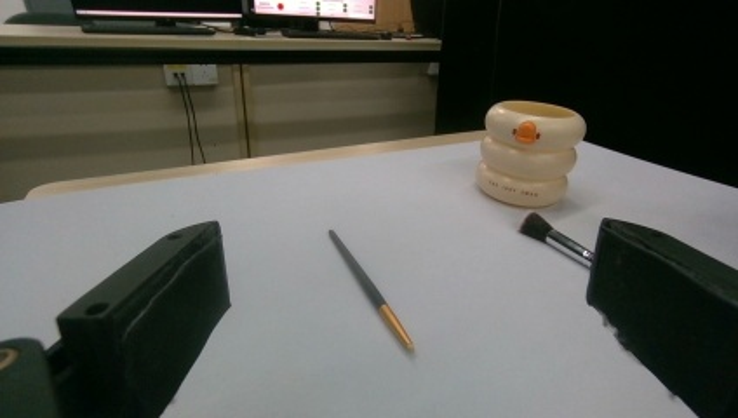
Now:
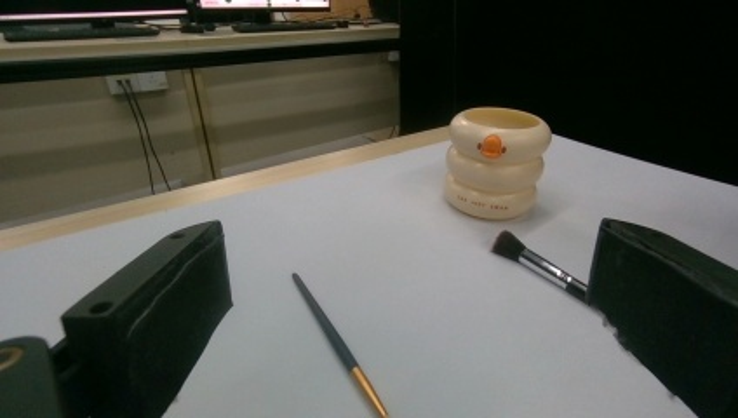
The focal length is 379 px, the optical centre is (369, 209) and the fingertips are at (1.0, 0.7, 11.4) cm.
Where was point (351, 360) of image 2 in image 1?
[380, 299]
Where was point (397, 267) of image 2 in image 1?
[427, 236]
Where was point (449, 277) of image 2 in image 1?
[477, 249]
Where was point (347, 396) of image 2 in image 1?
[374, 331]
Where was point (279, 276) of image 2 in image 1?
[315, 231]
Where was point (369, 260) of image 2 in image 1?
[401, 228]
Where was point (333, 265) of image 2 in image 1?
[366, 228]
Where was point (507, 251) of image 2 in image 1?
[534, 232]
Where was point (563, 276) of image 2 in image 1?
[588, 255]
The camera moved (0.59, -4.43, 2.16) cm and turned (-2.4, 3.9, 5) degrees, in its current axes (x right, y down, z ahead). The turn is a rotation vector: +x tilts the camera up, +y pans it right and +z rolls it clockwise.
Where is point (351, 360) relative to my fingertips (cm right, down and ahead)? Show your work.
Match in image 1: (380, 299)
Lens distortion: small
With the camera's turn undone = (380, 299) rotated by (2.4, -3.9, -5) degrees = (361, 282)
Shift in y = 282 - 360 = -78 px
Pixels from centre = 282 - 209 = 73 px
Depth = (focal length · move down - pixels from centre · move ahead) / shift = (379 · (-4.43) - 73 · 2.16) / (-78) = (-1678.97 - 157.68) / (-78) = -1836.65 / (-78) = 23.5 cm
Right of the camera = (x - centre x) · depth / focal length = (351 - 369) · 23.5 / 379 = -1.1 cm
Down from the camera = (y - centre y) · depth / focal length = (360 - 209) · 23.5 / 379 = 9.4 cm
From the fingertips = (right, down, depth) - fingertips = (-1.1, 9.4, 23.5) - (1.0, 0.7, 11.4) = (-2.1, 8.7, 12.1) cm
Between the fingers? no
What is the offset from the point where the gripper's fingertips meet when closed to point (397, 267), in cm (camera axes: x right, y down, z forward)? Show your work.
Match in image 1: (427, 236)
Lens distortion: small
With the camera's turn undone = (427, 236) rotated by (2.4, -3.9, -5) degrees = (402, 216)
Shift in y = 216 - 267 = -51 px
Pixels from centre = 216 - 209 = 7 px
Depth = (focal length · move down - pixels from centre · move ahead) / shift = (379 · (-4.43) - 7 · 2.16) / (-51) = (-1678.97 - 15.12) / (-51) = -1694.09 / (-51) = 33.2 cm
Right of the camera = (x - centre x) · depth / focal length = (397 - 369) · 33.2 / 379 = 2.5 cm
Down from the camera = (y - centre y) · depth / focal length = (267 - 209) · 33.2 / 379 = 5.1 cm
From the fingertips = (right, down, depth) - fingertips = (2.5, 5.1, 33.2) - (1.0, 0.7, 11.4) = (1.5, 4.4, 21.8) cm
Between the fingers? no
